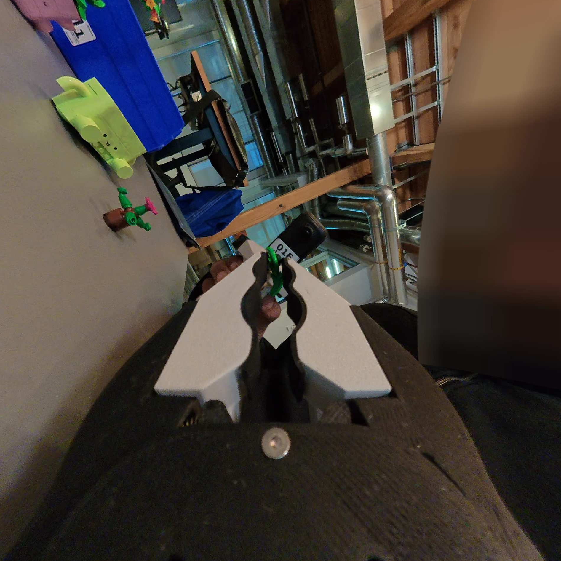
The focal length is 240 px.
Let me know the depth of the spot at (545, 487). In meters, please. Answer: 0.17 m
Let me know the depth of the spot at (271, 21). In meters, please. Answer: 3.68 m
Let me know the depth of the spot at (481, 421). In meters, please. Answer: 0.22 m
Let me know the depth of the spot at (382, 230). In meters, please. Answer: 2.95 m
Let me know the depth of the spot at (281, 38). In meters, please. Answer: 3.83 m
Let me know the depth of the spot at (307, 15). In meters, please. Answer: 3.23 m
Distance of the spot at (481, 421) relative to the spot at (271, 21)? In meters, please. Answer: 5.38 m
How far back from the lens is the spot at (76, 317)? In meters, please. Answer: 0.11 m
